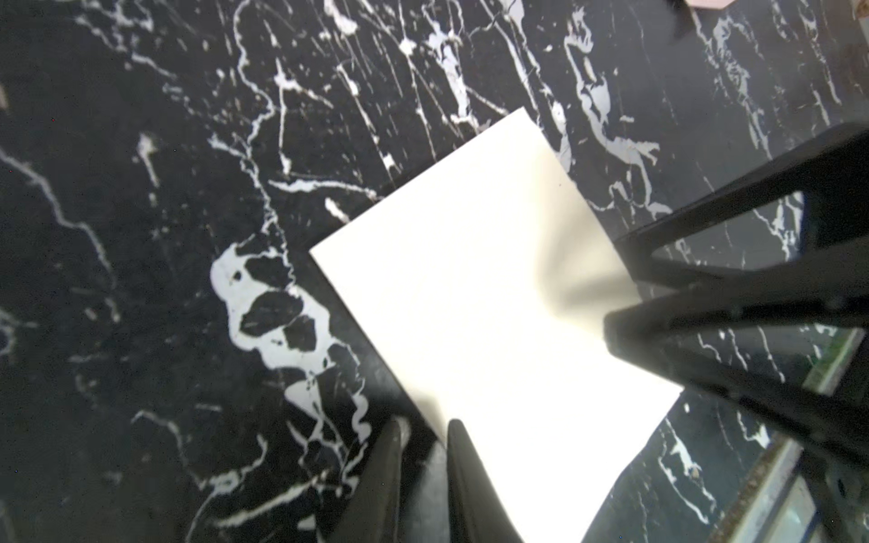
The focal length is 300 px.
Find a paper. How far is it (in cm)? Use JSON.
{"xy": [478, 276], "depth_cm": 11.2}
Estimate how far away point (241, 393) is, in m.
0.09
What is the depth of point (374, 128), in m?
0.11
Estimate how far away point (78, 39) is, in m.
0.08
